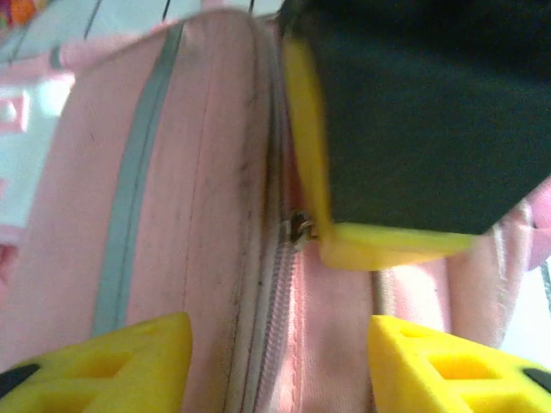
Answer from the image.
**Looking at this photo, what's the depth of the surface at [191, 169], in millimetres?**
132 millimetres

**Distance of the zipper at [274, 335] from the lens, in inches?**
3.9 inches

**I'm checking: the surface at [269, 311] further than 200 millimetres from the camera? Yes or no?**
No

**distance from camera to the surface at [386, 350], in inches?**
3.1 inches

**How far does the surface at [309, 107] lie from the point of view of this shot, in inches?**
2.7 inches

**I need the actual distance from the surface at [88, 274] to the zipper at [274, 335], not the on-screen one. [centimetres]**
9.1 centimetres

